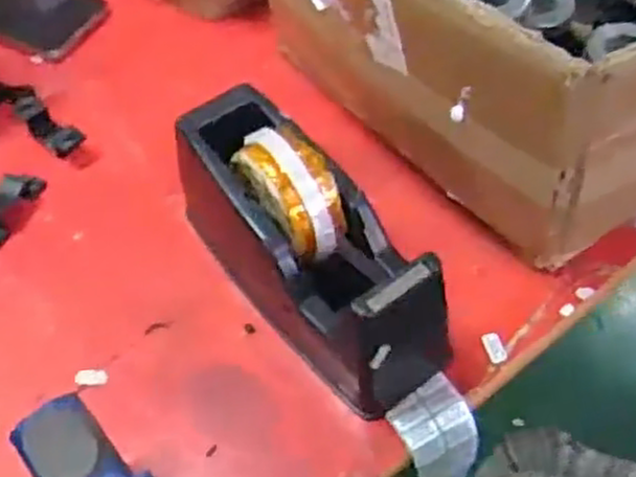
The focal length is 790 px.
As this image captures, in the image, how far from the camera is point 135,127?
0.635m

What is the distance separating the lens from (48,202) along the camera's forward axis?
0.589 m

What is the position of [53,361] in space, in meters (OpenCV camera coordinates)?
(-0.167, 0.078, 0.511)

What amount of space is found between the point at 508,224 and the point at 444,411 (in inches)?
5.08

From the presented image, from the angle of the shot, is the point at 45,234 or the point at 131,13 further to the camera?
the point at 131,13

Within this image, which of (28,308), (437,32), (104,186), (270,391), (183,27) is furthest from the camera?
(183,27)

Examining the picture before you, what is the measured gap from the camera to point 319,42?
1.851ft

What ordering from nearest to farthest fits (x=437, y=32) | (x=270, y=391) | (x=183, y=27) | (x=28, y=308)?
(x=437, y=32) < (x=270, y=391) < (x=28, y=308) < (x=183, y=27)

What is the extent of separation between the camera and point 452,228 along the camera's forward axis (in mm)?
560

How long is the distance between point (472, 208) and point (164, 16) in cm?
34.2

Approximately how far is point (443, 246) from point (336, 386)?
157 millimetres

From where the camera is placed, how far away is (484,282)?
55.4 cm

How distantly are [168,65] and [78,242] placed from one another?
0.606ft

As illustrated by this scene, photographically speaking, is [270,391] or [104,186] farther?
[104,186]

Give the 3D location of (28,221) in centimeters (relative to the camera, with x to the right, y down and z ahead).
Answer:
(-20.6, -1.2, 57.7)

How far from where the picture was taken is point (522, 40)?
15.31 inches

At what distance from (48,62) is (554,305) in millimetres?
454

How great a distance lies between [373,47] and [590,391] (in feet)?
4.220

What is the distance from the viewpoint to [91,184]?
0.602m

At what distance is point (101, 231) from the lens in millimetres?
577

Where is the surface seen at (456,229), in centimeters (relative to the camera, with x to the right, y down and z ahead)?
(9.8, -0.6, 55.7)

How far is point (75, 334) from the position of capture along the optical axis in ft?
1.718
